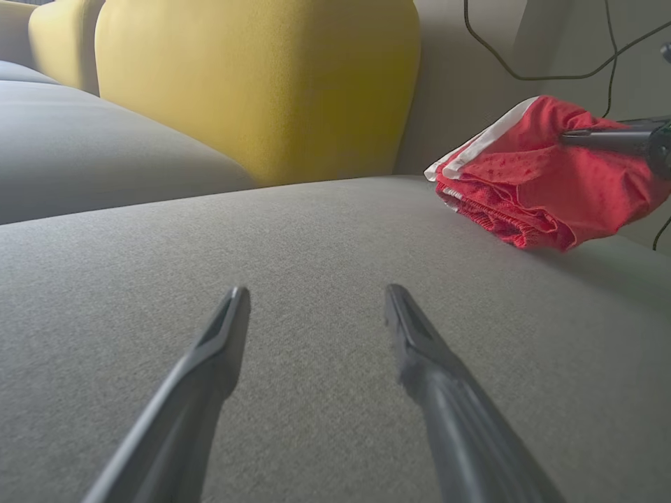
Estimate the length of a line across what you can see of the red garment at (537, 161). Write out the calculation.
True span ≈ 14.0 cm
Edges: (505, 114), (591, 238)
Apparent span = √((591 − 505)² + (238 − 114)²) = 151 px
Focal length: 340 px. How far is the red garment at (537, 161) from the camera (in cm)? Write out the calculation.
Distance = focal length × true span ÷ apparent span = 340 × 14.0 ÷ 151 = 31.5 cm
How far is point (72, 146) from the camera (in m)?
0.48
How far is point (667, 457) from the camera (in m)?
0.14
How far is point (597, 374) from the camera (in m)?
0.18
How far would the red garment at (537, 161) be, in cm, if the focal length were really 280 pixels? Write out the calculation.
Distance = focal length × true span ÷ apparent span = 280 × 14.0 ÷ 151 = 26.0 cm
